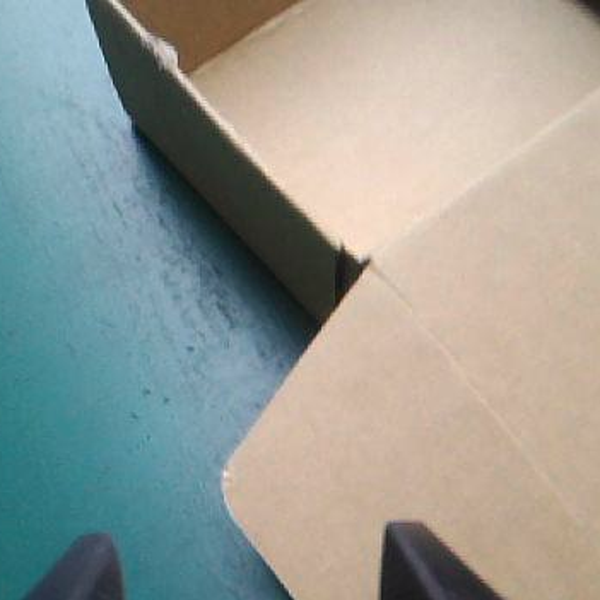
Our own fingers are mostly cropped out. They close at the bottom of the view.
Relative to the jaws, the side-to-side position of the box at x=549, y=375 is 91 mm to the right.
The fingertips would come level with the box at x=549, y=375 after a forward move of 133 mm.
